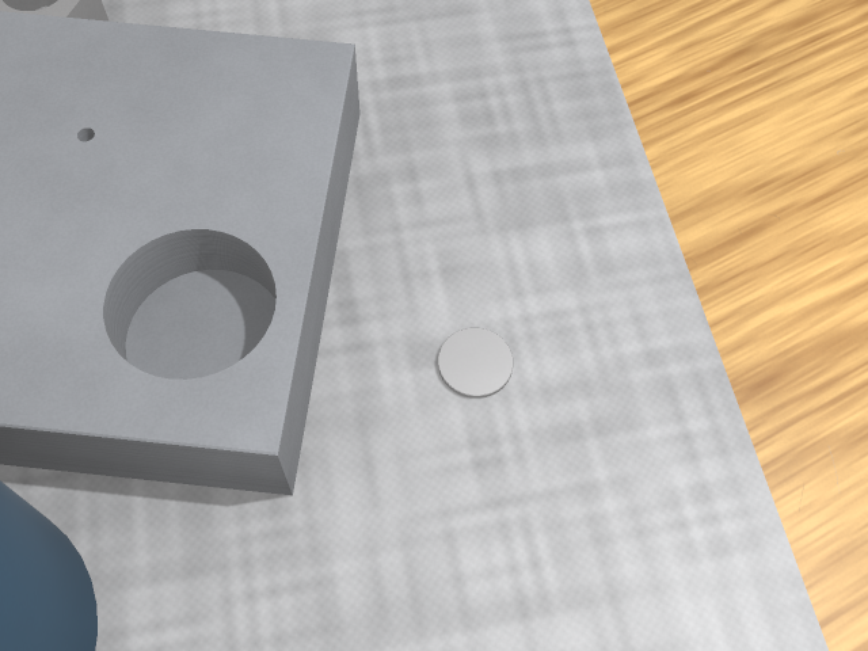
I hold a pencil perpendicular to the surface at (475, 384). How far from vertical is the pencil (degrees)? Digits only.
0
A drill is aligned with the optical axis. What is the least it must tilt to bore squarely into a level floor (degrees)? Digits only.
27
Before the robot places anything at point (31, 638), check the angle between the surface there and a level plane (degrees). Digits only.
90
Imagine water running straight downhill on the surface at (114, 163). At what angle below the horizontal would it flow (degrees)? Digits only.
0
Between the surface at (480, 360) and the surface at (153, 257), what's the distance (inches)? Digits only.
4
